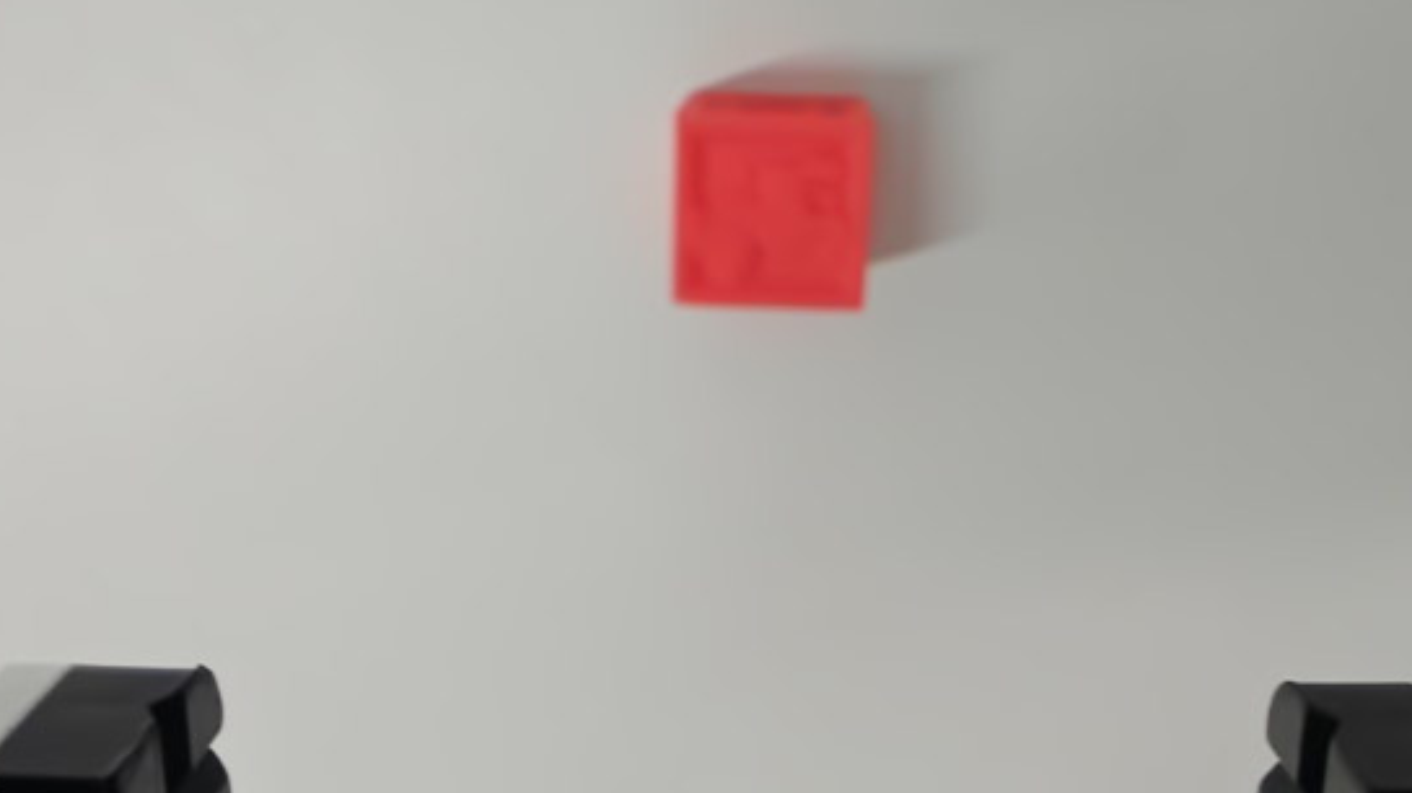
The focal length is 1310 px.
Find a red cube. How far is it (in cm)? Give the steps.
Location: (770, 167)
Endpoints: (770, 303), (777, 96)
Span in the image = √((777 − 770)² + (303 − 96)²) = 207 px
True span ≈ 6.0 cm
Depth = focal length × true span / span in the image = 1310 × 6.0 / 207 = 38.0 cm
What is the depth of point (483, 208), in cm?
40.7
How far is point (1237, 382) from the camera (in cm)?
42.3
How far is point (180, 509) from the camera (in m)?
0.435
